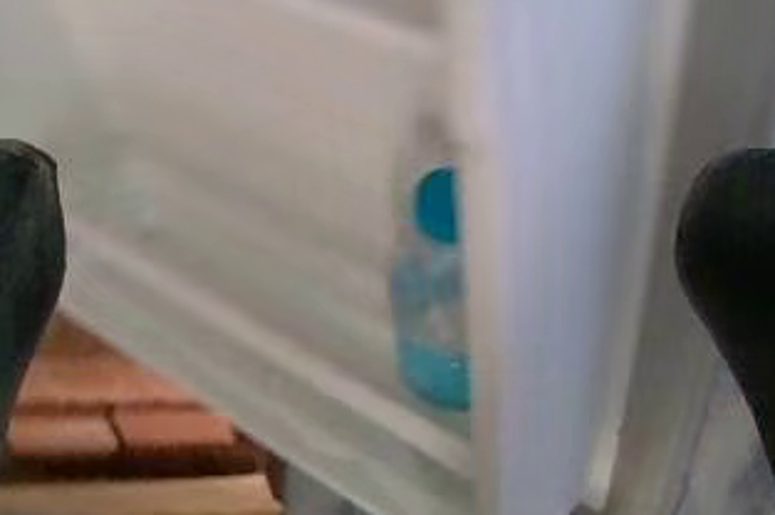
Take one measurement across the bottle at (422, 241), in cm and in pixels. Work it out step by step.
Real size ≈ 12.3 cm
Opposite edges: (415, 135), (435, 404)
Size in the image = √((435 − 415)² + (404 − 135)²) = 270 px
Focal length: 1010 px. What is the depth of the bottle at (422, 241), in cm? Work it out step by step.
Distance = focal length × real size ÷ size in the image = 1010 × 12.3 ÷ 270 = 46.0 cm
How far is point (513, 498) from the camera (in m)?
0.445
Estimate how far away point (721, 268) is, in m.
0.096
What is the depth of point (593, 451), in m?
0.475
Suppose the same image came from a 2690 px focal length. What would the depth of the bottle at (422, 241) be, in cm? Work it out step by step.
Distance = focal length × real size ÷ size in the image = 2690 × 12.3 ÷ 270 = 122.5 cm
